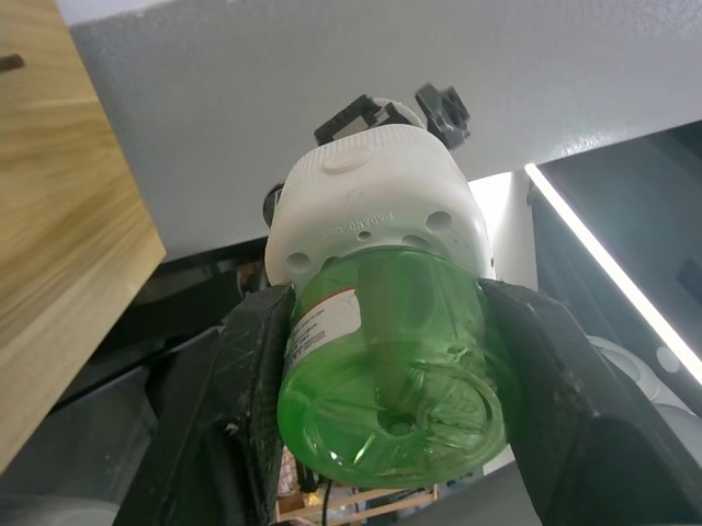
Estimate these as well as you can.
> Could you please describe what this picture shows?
A dark gripper is holding a translucent green container with a white top, with a wooden surface on the left and a bright strip light on the right.
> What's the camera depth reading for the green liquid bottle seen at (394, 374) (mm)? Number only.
70
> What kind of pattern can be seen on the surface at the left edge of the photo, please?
Wood grain
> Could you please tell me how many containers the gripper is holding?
The gripper is holding one container.
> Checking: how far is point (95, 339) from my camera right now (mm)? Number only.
378
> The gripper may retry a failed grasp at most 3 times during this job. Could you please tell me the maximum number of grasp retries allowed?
3 retries
